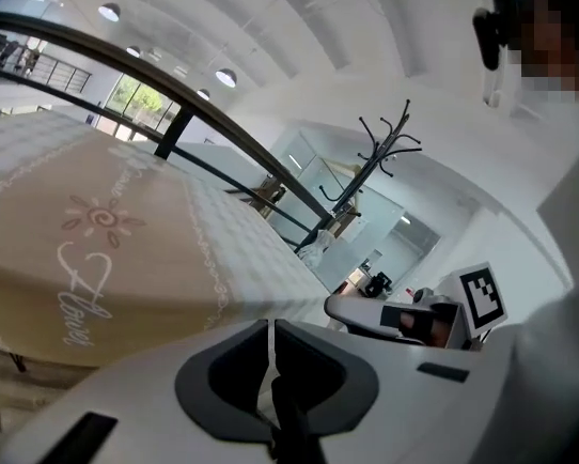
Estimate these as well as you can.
Of the spot at pixel 355,324 and the coat stand @ 379,148, which sits deeper in the scene? Format: JSON -> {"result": "coat stand @ 379,148"}
Of the spot at pixel 379,279 and the spot at pixel 147,215, which sits deeper in the scene? Format: JSON -> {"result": "spot at pixel 379,279"}
Of the spot at pixel 240,175 and the spot at pixel 169,260, which sits deeper in the scene? Format: JSON -> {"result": "spot at pixel 240,175"}
Of the spot at pixel 296,188 and the spot at pixel 275,248, which sits deeper in the scene? Format: JSON -> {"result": "spot at pixel 296,188"}
How far is the spot at pixel 379,279 to the coat stand @ 379,148? Use cm. Format: JSON -> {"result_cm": 551.4}
What's the as-the-crow-flies distance from the spot at pixel 240,175 to the spot at pixel 355,324? Use cm. Format: JSON -> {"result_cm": 240.5}
